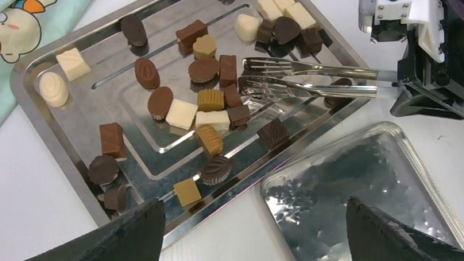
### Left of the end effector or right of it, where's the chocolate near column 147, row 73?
Should be left.

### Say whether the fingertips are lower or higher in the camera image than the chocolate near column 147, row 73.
The fingertips are lower in the camera image.

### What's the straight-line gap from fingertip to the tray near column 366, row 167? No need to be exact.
That's about 266 mm.

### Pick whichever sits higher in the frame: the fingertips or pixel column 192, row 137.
Pixel column 192, row 137 is higher in the frame.

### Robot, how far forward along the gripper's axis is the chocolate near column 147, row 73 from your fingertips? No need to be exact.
Approx. 231 mm.

